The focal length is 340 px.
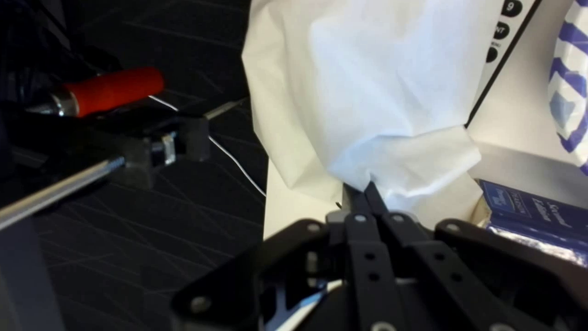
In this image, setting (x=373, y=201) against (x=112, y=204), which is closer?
(x=373, y=201)

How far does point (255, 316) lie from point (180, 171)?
1.142 meters

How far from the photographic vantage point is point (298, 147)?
0.539 ft

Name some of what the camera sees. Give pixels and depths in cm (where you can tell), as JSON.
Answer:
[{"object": "remote", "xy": [499, 50], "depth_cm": 16.1}, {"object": "white crumpled tissue", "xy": [385, 78]}]

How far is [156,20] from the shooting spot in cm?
100.5

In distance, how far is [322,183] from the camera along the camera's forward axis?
6.62 inches

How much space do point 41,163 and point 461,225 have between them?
0.515ft

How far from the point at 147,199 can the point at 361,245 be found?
1.300 metres

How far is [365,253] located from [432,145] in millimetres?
80

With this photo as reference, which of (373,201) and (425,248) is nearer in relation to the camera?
(425,248)

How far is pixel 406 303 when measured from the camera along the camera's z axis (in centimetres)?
8.7

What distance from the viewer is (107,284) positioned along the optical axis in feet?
5.087

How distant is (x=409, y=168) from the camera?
156 mm

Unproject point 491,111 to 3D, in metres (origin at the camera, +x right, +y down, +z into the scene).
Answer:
(0.104, -0.029, 0.181)

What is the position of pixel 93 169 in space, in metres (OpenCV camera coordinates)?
(-0.073, 0.001, 0.122)

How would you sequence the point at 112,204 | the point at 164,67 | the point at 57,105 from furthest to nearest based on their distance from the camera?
the point at 112,204, the point at 164,67, the point at 57,105

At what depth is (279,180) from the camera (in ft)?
0.794

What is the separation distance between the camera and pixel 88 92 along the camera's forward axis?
0.202 m
